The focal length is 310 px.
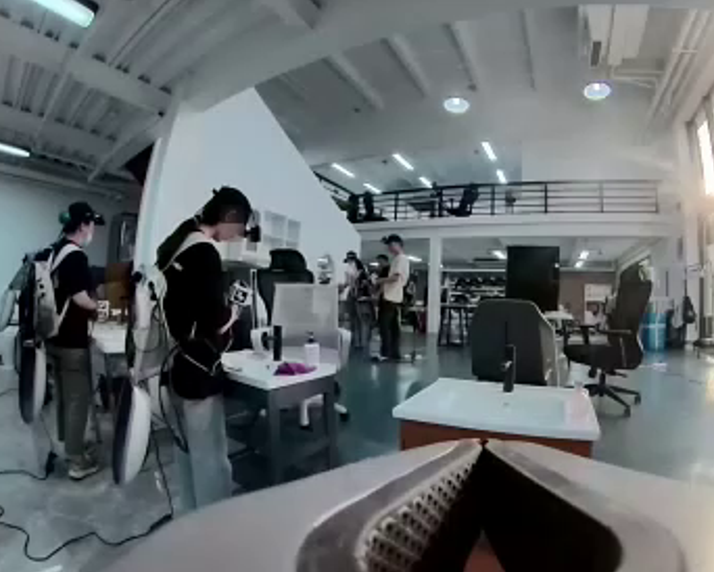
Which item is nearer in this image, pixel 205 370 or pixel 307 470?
pixel 205 370

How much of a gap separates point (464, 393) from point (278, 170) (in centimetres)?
438.0

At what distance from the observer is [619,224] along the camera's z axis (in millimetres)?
4585

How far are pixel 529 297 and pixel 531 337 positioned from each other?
728mm

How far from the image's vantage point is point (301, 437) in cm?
154.2

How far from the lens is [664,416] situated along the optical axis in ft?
4.559

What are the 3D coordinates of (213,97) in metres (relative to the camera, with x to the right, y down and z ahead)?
(-1.309, -1.554, 2.563)

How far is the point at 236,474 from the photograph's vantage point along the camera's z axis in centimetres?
159.0

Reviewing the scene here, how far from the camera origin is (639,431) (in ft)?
4.283

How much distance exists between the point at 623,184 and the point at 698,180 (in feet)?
5.279

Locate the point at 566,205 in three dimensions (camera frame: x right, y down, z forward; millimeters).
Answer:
(4254, -1749, 5455)

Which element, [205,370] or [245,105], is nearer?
[205,370]

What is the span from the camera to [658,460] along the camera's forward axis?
968mm

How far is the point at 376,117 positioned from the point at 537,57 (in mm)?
4241

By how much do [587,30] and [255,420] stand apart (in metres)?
6.330

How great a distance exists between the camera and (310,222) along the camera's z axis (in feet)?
17.192

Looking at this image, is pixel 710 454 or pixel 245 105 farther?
pixel 245 105

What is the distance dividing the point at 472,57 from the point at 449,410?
7.213 metres

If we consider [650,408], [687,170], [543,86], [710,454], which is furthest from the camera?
[543,86]

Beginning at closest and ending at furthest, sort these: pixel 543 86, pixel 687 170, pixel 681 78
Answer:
pixel 681 78 < pixel 687 170 < pixel 543 86

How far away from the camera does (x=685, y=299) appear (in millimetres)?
3269

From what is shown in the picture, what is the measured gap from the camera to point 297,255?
2568 mm

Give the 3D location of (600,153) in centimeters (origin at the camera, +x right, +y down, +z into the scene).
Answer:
(486.7, -291.2, 495.3)
